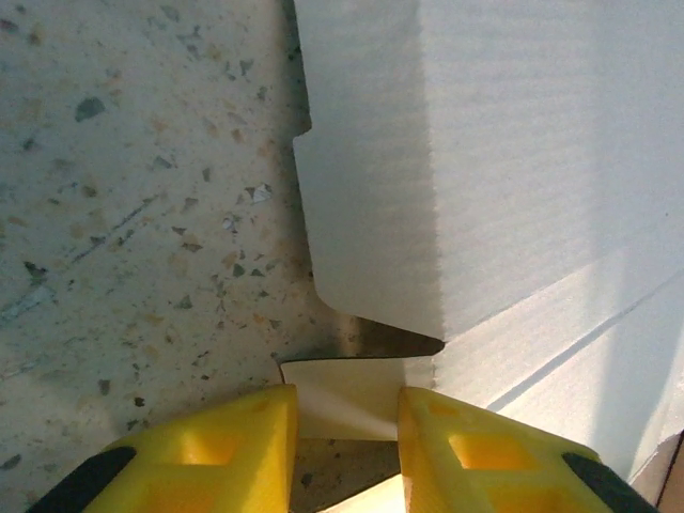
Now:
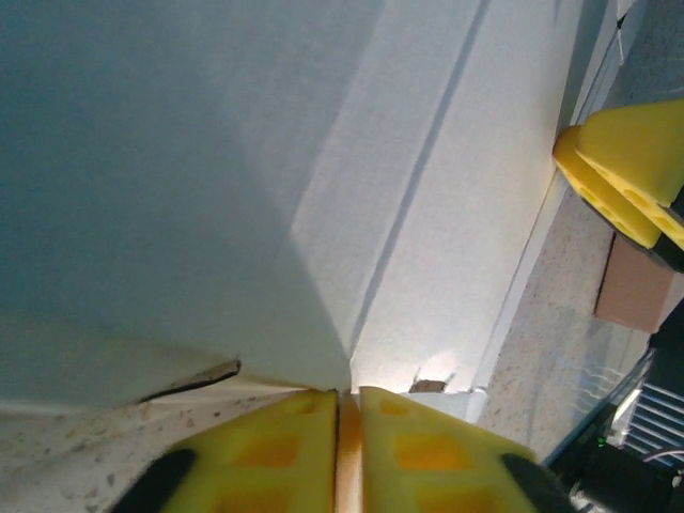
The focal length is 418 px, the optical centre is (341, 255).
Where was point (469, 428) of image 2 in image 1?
on the gripper
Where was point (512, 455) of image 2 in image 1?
on the gripper
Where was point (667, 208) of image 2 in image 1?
out of view
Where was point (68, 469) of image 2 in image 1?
out of view
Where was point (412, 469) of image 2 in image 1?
on the gripper
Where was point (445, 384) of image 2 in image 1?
out of view
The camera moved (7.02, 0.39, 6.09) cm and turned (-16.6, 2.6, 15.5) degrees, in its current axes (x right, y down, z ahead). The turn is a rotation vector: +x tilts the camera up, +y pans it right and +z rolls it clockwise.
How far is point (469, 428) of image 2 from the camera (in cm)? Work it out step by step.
Same point in image 1: it moves with the camera, so can't triangulate
Depth ≈ 7.1 cm
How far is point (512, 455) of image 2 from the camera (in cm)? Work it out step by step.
Same point in image 1: it moves with the camera, so can't triangulate
Depth ≈ 6.2 cm
